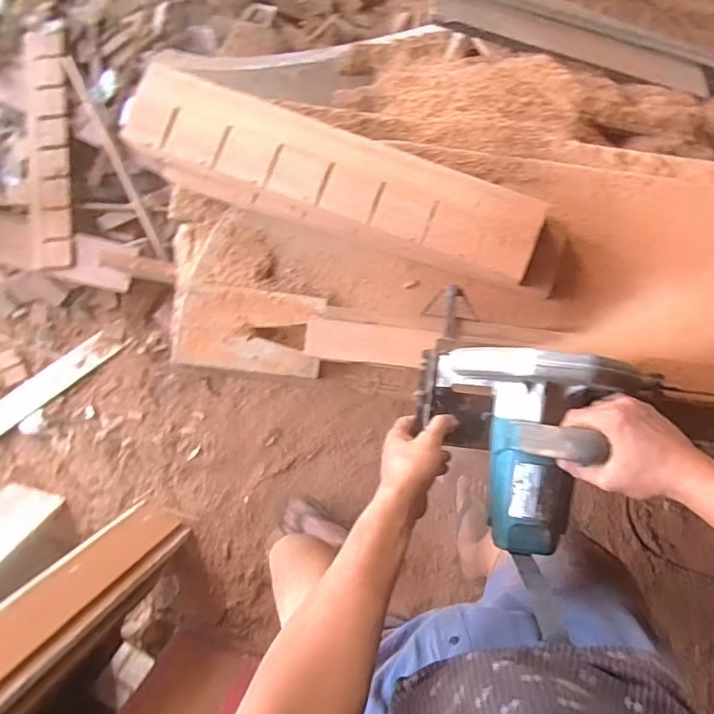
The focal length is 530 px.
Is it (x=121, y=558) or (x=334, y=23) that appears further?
(x=334, y=23)

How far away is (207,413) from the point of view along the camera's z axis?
1.427 metres

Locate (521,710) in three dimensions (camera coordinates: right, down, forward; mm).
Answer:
(105, 224, 310)

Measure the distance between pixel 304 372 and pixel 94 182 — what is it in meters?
0.983

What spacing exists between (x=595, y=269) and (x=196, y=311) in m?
0.577

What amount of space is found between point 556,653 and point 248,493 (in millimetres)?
1083

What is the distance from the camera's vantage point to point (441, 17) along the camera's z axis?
0.881m

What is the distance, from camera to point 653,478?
43.0 cm

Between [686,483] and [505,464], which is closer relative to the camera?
[686,483]

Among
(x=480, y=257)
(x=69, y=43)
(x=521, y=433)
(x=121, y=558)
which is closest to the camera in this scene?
(x=521, y=433)

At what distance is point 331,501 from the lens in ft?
4.463

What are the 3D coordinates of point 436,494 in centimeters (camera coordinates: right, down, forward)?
(21.6, 36.3, 135.1)

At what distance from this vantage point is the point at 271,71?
119.6 centimetres

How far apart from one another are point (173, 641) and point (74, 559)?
1.060ft

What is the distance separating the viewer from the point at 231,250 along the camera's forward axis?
2.706 ft

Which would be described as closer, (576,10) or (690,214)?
(690,214)

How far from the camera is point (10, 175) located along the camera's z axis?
1.522 m

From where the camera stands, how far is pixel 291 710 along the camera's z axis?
0.367m

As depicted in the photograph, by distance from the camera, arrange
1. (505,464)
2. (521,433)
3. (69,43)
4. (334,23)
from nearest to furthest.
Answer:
(521,433) < (505,464) < (69,43) < (334,23)

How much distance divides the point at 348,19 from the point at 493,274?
4.279 feet

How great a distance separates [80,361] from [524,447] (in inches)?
51.45

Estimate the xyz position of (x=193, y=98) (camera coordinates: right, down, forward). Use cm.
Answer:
(-20.6, -33.8, 76.8)

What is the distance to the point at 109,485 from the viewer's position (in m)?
1.445
